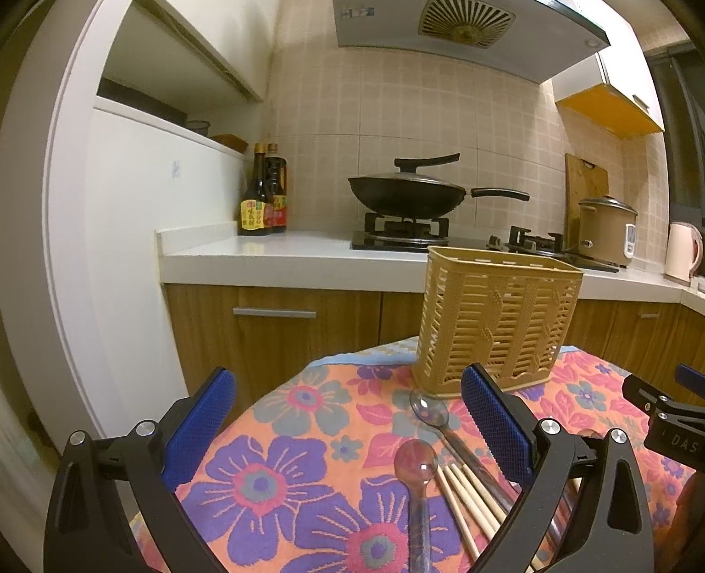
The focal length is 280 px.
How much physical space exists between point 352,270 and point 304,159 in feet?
2.252

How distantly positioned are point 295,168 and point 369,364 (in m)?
0.829

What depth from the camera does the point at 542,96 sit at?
81.8 centimetres

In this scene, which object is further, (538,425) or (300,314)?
(300,314)

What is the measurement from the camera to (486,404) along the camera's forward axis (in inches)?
3.29

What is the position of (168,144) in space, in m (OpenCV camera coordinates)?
(-0.341, -0.267, 0.395)

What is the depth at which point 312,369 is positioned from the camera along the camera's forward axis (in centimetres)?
30.8

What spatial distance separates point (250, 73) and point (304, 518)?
105.8 cm

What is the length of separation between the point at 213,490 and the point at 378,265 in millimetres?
354

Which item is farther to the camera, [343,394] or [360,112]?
[360,112]

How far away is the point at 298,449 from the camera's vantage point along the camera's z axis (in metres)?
0.195

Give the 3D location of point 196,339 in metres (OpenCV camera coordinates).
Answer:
(-0.295, 0.099, 0.470)

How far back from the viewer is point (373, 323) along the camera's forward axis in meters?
0.455

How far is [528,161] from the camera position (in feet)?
2.977

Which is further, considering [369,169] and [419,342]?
[369,169]

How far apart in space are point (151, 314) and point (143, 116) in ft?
1.124

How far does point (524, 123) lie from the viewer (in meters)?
0.864

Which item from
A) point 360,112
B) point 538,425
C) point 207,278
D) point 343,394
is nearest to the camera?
point 538,425

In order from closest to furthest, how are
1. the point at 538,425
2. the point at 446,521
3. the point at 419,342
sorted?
1. the point at 538,425
2. the point at 446,521
3. the point at 419,342

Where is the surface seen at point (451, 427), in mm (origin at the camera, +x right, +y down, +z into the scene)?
(91, 128, 223)

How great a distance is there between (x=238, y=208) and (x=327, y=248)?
0.429 m

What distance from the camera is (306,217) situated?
0.981m

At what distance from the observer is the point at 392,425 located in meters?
0.228
